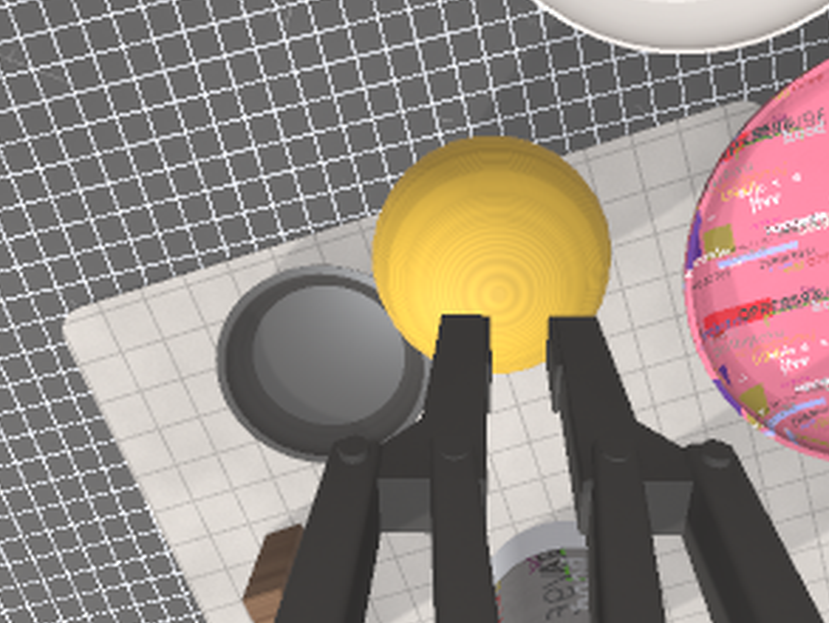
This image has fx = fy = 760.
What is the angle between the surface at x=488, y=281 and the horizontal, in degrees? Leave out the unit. 8
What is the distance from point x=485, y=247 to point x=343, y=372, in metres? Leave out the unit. 0.10
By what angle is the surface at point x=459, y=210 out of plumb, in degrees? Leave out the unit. 51
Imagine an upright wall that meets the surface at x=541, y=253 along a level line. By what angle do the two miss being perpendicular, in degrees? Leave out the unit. 25
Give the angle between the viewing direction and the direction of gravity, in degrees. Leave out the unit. 21
